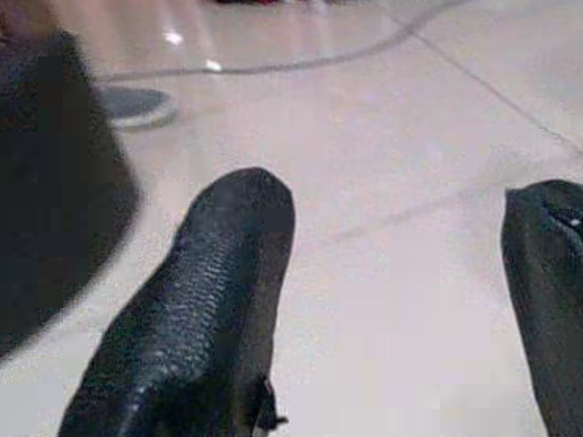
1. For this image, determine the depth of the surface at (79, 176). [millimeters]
roughly 974 millimeters
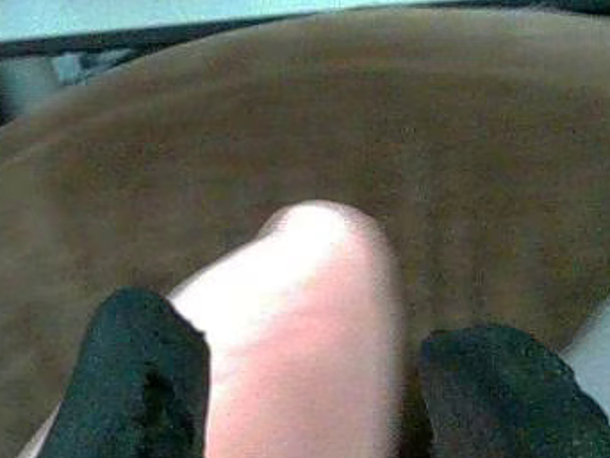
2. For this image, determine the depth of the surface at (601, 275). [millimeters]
roughly 423 millimeters
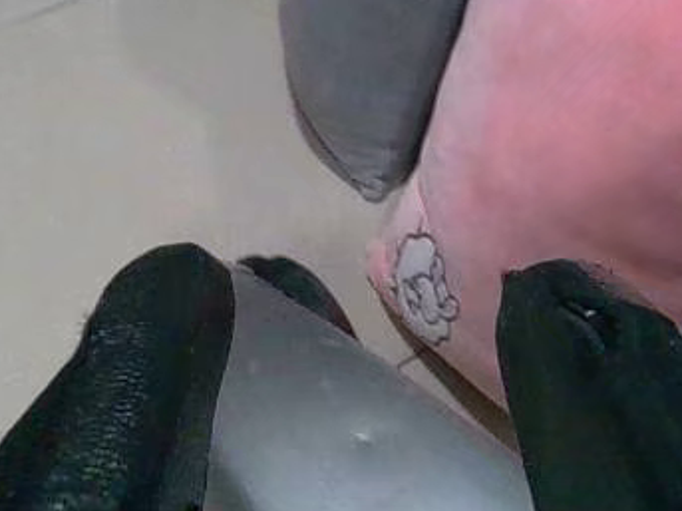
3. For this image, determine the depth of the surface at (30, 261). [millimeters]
roughly 666 millimeters
